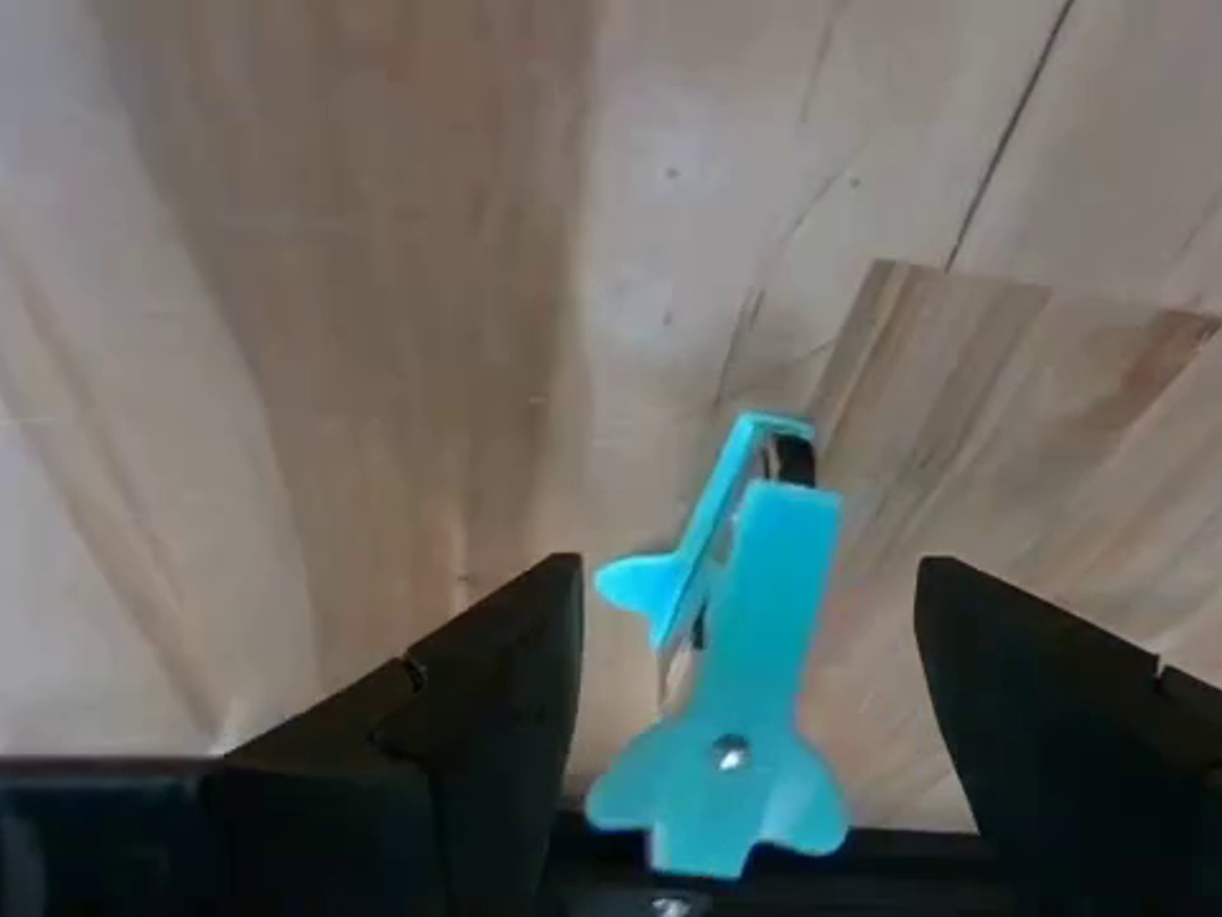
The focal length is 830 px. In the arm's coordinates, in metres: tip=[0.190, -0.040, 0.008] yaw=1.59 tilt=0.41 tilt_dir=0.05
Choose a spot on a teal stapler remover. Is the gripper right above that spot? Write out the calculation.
Teal stapler remover: pixel (724, 648)
Going straight down, the gripper lands at: (754, 610)
Error right in the image ≈ -0.005 m
Error up in the image ≈ 0.005 m (as if seen from straight overhead; perspective puts the point's pixel below the landing spot)
Image right, in the arm's axes = (cos(yaw), sin(yaw)) = (cos(1.59), sin(1.59)) = (-0.019, 1.000)
Image up, in the arm's axes = (-sin(yaw), cos(yaw)) = (-1.000, -0.019)
Move = error right · image right + error up · image up = -0.005 · (-0.019, 1.000) + 0.005 · (-1.000, -0.019) = (-0.005, -0.005) m
Goal = tip + move = (0.190, -0.040) + (-0.005, -0.005) = (0.185, -0.045) m
Length of the move = √((-0.005)² + (-0.005)²) = 0.007 m
Lined up (within 0.02 m)? 0.007 < 0.02, so yes
